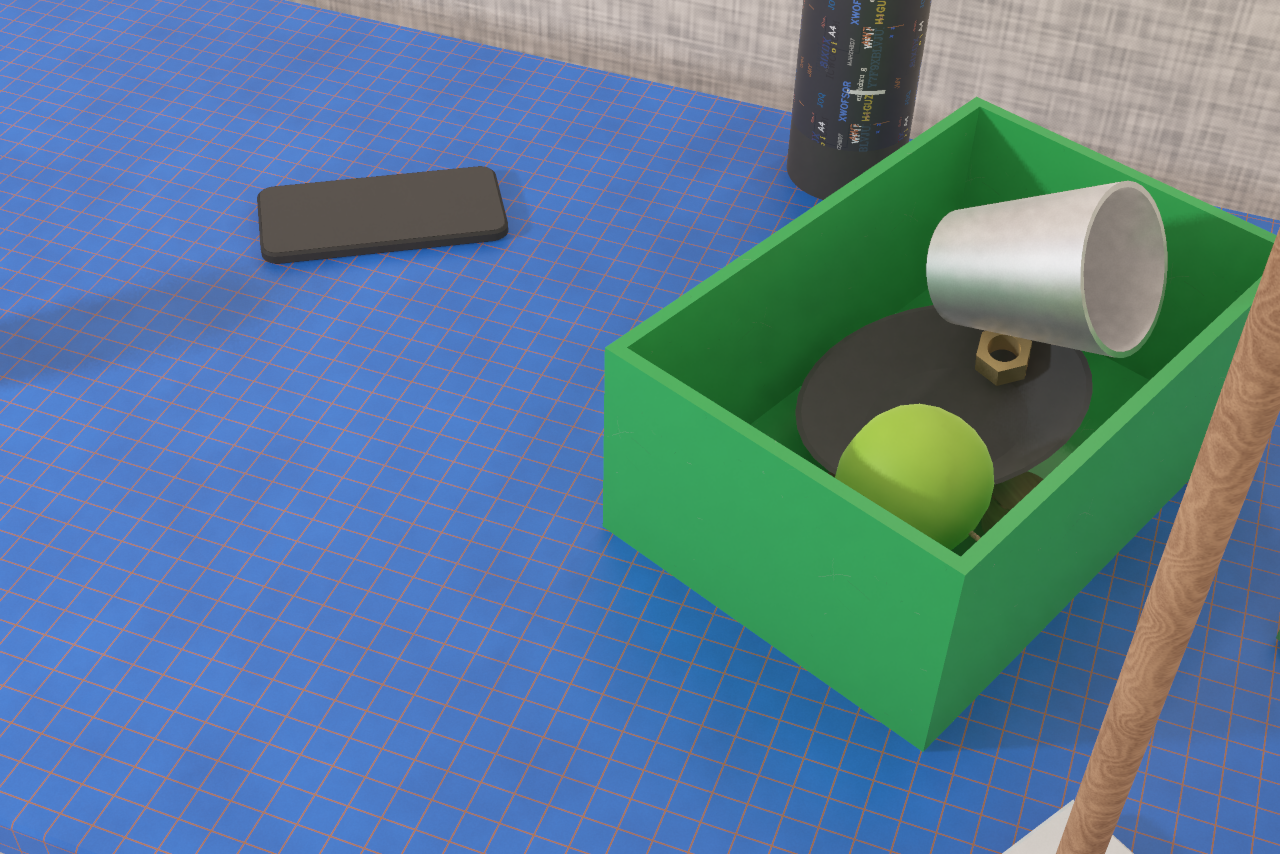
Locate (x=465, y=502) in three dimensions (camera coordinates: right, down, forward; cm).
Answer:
(-9.0, 3.9, 85.4)

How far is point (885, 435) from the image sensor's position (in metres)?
0.73

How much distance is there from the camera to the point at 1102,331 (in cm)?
82.5

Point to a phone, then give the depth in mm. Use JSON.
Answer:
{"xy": [380, 214], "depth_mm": 1018}

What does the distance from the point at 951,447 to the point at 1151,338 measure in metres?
0.25

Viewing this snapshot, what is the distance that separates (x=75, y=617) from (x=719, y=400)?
1.097ft

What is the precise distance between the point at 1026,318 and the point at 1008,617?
0.494ft

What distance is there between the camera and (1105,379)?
93.0 centimetres

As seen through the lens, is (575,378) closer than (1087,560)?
No

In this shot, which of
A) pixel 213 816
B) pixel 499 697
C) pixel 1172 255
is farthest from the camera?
pixel 1172 255

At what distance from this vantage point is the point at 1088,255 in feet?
2.77

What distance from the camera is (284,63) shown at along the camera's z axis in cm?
115.7

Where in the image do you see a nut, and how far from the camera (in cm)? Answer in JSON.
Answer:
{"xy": [999, 368], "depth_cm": 84.3}

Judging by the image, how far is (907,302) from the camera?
97.4 centimetres

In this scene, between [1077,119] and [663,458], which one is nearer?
[663,458]

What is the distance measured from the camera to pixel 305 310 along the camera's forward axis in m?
0.96

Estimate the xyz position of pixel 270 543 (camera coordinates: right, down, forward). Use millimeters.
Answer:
(-185, 58, 830)

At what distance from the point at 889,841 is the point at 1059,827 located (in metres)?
0.07

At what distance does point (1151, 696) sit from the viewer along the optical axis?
544mm
